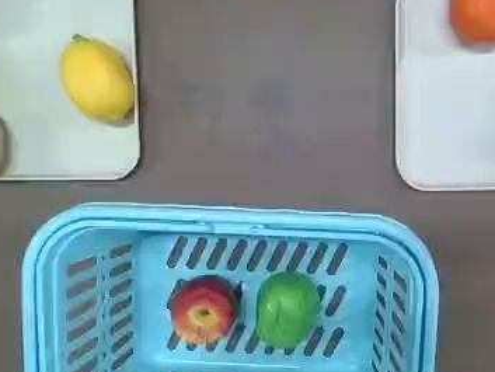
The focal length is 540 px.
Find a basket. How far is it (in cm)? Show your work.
Position in the image: (408, 299)
Endpoints: (22, 343), (435, 362)
Size in pixels = √((435 - 22)² + (362 - 343)²) = 413 px
Actual size ≈ 32.3 cm
Depth = focal length · actual size / size in pixels = 540 · 32.3 / 413 = 42.2 cm
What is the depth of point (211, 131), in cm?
57.7
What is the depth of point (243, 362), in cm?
60.8
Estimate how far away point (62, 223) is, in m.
0.411
